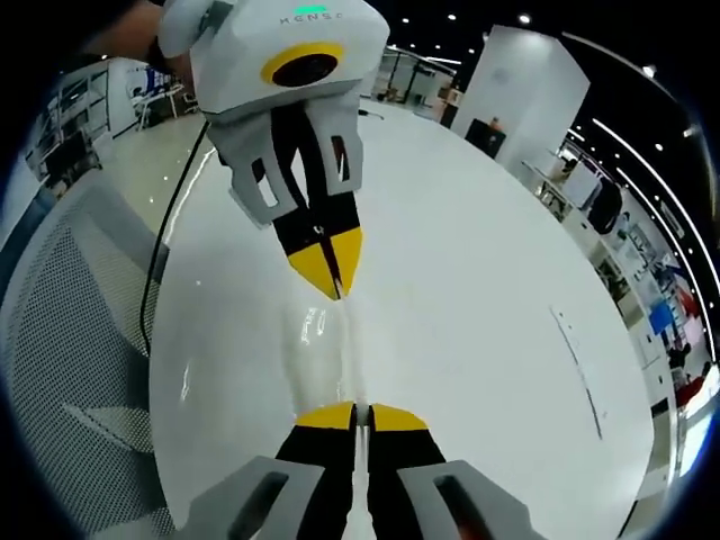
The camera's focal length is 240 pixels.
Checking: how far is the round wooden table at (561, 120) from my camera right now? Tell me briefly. I don't see any round wooden table in this image.
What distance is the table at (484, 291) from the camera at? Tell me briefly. From where the picture was taken, the table at (484, 291) is about 12.1 inches away.
